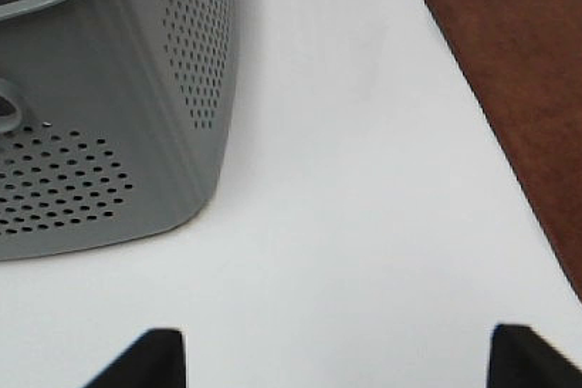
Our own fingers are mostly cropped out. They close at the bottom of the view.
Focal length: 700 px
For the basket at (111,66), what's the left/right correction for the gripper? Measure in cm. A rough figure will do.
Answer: That's 11 cm left.
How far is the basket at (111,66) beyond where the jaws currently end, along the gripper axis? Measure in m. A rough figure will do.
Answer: Close to 0.26 m.
